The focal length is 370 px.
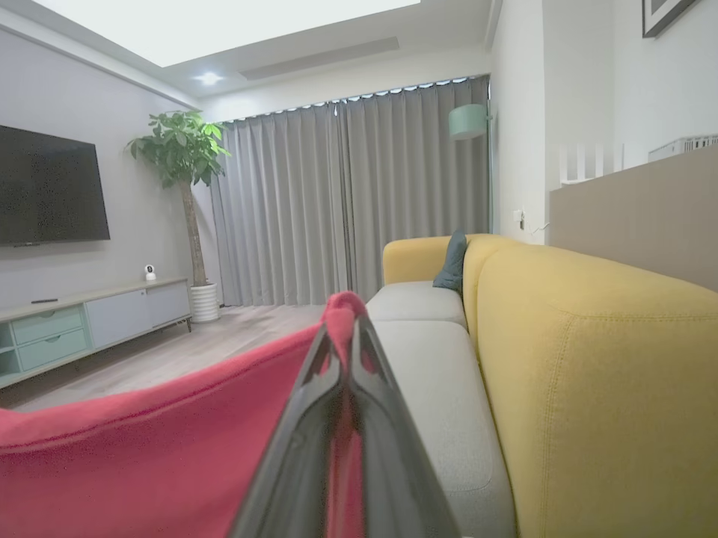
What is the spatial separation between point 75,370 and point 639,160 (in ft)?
11.058

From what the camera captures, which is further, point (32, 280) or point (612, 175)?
point (32, 280)

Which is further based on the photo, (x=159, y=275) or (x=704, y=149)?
(x=159, y=275)

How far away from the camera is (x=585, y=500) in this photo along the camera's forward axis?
20.05 inches

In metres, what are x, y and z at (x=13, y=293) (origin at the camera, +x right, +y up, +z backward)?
(-2.177, -0.146, -2.159)

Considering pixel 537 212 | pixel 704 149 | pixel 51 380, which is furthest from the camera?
pixel 51 380

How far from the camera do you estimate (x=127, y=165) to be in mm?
3135

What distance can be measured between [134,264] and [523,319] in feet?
10.940

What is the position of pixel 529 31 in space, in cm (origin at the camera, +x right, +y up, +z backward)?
(85.4, 119.4, -195.1)

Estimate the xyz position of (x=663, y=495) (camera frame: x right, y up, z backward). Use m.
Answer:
(0.417, -0.310, -0.480)

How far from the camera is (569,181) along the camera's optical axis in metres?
1.657

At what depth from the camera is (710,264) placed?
2.128ft

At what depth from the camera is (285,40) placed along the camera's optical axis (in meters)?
3.204

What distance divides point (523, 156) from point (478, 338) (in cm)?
125.9

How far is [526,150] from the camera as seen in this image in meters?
2.111

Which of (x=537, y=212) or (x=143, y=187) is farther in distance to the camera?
(x=143, y=187)

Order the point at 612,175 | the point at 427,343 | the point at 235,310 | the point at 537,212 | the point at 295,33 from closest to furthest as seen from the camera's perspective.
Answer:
the point at 612,175
the point at 427,343
the point at 537,212
the point at 295,33
the point at 235,310

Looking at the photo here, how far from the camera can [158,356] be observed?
2.594m

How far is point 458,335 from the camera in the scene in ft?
4.821

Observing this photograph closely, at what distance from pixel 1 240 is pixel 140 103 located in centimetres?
184.8

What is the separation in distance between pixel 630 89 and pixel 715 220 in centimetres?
115.5

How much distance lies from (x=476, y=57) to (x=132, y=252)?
3.587m

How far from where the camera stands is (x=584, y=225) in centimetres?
127.6
